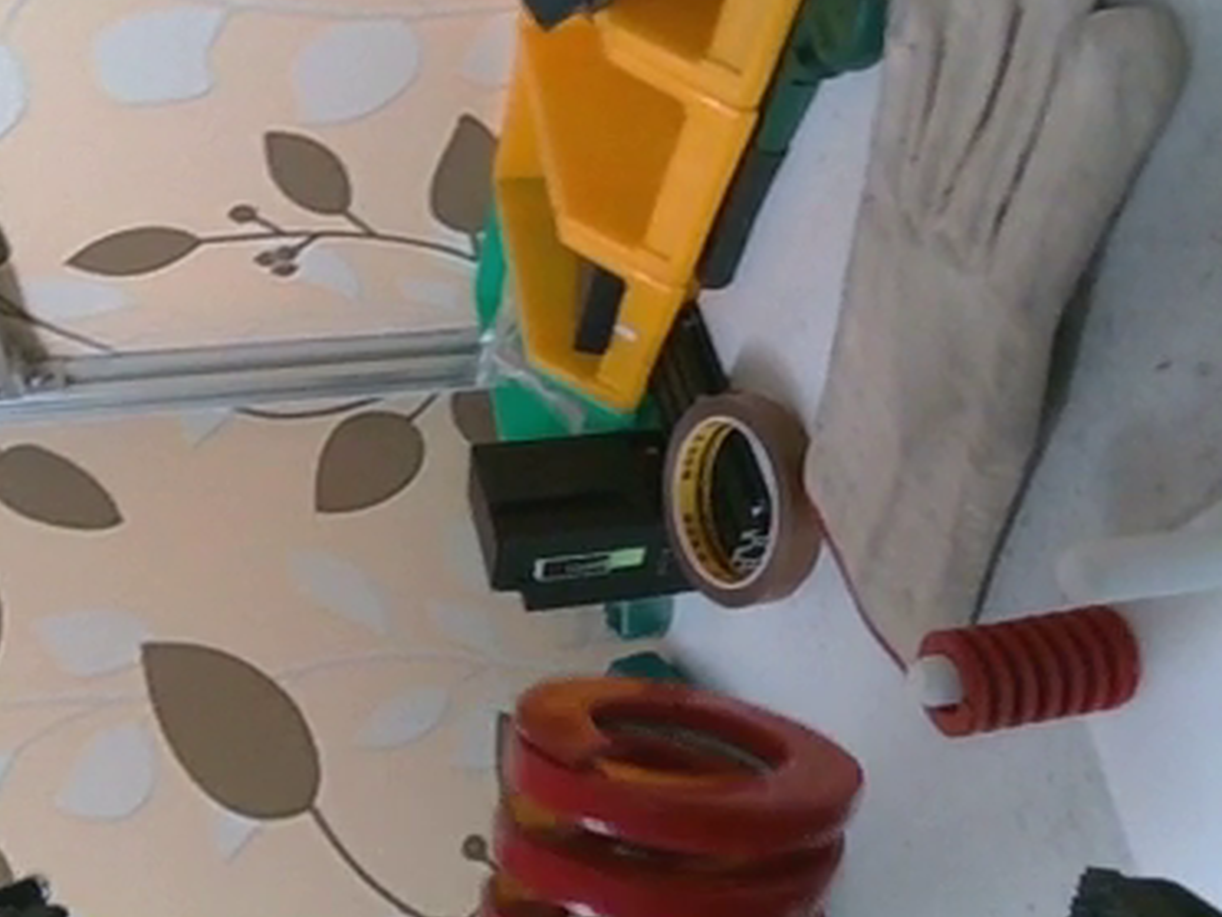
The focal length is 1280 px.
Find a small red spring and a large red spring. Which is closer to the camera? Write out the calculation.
Small red spring: at (1062, 665), depth ≈ 33.6 cm
Large red spring: at (668, 816), depth ≈ 9.2 cm
Comparison: 9.2 < 33.6
Closer: large red spring
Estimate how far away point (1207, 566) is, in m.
0.27
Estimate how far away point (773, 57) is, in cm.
50.1
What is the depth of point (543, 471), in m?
0.70
